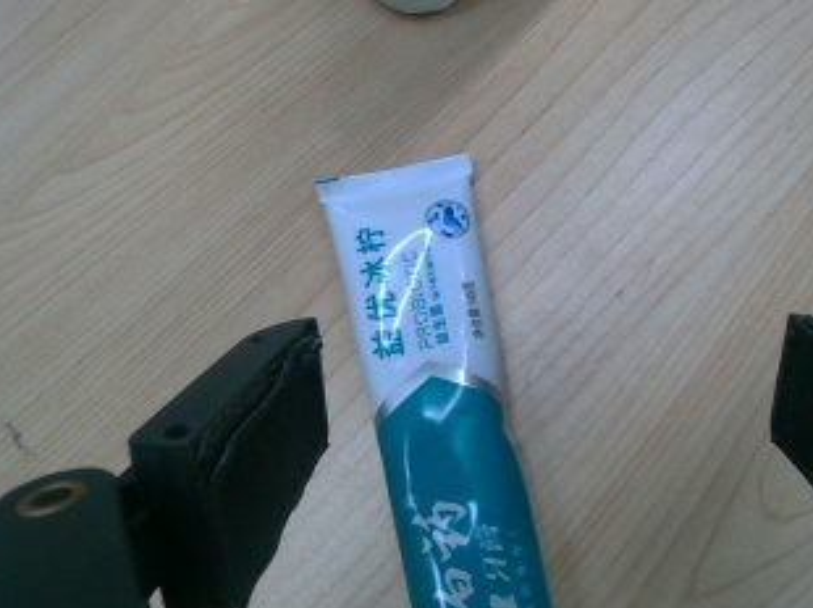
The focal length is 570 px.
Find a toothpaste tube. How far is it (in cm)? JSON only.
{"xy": [399, 210], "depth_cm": 16.1}
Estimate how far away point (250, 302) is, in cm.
17.5
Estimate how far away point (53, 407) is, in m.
0.18
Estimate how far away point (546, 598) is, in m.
0.13
